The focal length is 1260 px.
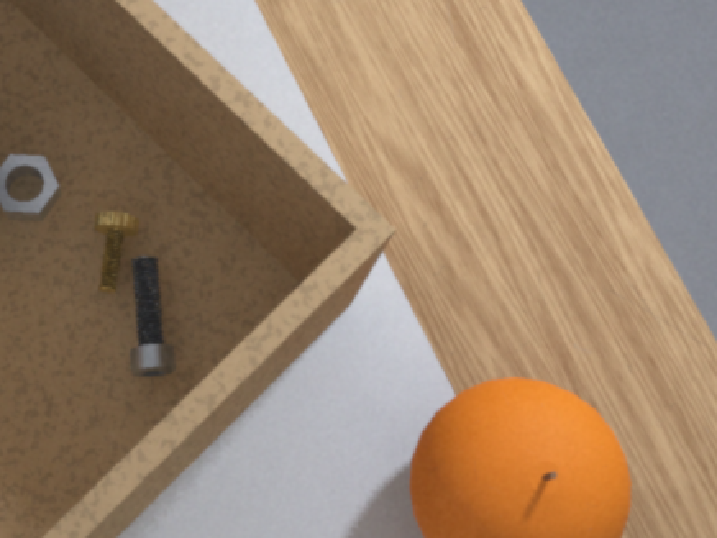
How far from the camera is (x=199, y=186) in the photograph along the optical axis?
0.554m

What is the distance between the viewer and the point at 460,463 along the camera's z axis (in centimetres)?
47.4

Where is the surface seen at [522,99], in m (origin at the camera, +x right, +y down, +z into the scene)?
(0.075, -0.078, 0.589)

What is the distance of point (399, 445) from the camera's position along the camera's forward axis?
0.541 metres

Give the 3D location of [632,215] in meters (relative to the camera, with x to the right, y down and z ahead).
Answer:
(0.122, -0.024, 0.582)

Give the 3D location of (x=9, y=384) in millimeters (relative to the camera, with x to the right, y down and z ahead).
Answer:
(-147, 49, 521)

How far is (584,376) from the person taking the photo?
56.1 cm

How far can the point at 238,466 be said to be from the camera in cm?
52.9

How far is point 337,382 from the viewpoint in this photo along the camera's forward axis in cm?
54.4

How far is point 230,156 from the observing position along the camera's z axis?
19.09 inches

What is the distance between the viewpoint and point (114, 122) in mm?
556

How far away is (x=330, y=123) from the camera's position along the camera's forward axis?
0.574 meters
